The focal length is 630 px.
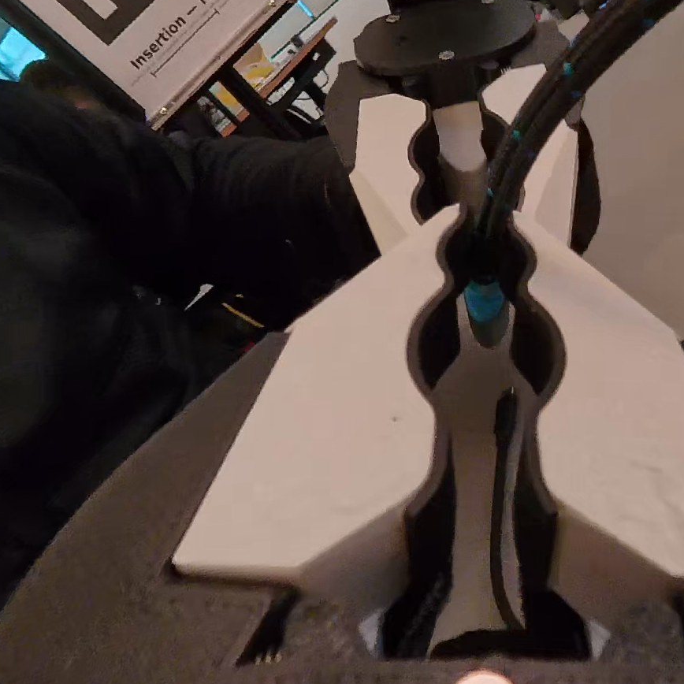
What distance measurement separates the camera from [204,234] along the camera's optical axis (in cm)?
49.9

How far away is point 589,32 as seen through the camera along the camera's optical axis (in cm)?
8.0

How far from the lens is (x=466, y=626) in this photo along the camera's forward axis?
261 mm

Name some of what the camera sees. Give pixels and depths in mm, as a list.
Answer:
- blue collar (484, 304): 146 mm

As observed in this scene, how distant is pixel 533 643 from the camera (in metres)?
0.230

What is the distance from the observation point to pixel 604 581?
0.066 meters

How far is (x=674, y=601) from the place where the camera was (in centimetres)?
5.9

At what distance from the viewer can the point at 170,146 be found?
19.82 inches

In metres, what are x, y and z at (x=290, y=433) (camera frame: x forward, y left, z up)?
(0.083, 0.005, -0.011)

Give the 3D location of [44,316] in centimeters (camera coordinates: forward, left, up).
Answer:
(34.2, 13.3, 1.6)

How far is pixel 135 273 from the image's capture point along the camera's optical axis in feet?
1.607
